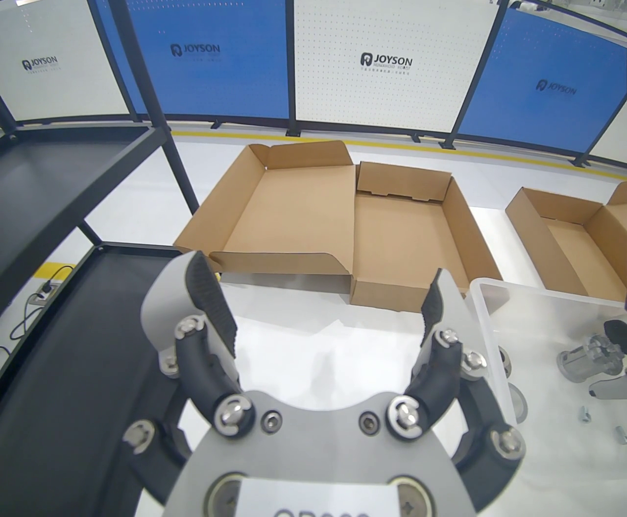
Where in the image do you see the black shelf cart, and how far from the camera (in centimeters)?
(73, 319), 53.7 centimetres

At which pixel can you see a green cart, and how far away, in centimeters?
Can't see any green cart

Pixel (101, 60) — depth?
148.3 centimetres

Between pixel (468, 241) and pixel (193, 171), what's closest to the camera?
Pixel (468, 241)

